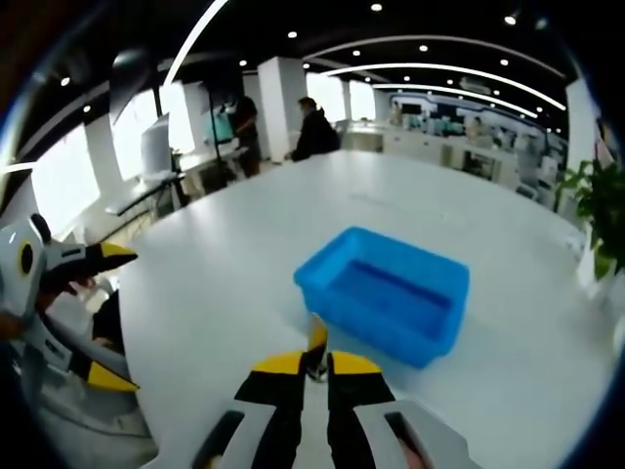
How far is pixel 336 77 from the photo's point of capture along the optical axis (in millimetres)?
3818

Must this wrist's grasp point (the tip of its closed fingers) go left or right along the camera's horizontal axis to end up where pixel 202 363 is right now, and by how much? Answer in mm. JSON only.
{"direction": "left", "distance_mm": 131}

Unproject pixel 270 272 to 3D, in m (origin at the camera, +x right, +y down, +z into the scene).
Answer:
(-0.067, 0.035, 0.302)

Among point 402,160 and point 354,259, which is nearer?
point 354,259

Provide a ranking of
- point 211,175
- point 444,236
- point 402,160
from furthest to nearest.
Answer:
point 211,175 → point 402,160 → point 444,236

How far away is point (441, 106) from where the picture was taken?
327.4cm

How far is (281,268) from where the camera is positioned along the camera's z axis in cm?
30.8

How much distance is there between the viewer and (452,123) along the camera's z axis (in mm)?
3192

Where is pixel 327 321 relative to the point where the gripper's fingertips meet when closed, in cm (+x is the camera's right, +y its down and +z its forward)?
(1.0, 2.1, 9.9)

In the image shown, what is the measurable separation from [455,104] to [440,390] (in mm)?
5541

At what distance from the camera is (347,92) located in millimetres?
4176

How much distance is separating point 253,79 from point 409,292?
15.471 feet

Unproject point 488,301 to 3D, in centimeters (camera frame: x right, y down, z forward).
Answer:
(24.2, 7.4, 20.7)

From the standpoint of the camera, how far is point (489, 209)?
418mm

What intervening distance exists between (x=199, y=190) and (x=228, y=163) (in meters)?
0.696

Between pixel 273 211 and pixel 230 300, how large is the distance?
10.35 inches

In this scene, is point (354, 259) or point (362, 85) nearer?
point (354, 259)

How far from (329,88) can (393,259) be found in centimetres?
528.1

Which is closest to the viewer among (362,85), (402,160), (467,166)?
(402,160)

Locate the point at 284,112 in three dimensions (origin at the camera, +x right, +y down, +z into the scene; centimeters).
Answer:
(-52.1, -230.7, 295.9)

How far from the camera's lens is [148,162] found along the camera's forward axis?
613mm

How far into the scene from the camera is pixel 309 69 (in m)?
3.284

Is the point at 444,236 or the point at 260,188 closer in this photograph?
the point at 444,236

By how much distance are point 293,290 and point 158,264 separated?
1.014ft

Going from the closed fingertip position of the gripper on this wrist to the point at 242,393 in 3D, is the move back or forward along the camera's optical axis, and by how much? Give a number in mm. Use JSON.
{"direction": "back", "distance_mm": 68}

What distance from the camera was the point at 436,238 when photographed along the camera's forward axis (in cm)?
33.4

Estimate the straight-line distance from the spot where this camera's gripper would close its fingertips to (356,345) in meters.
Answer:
0.091
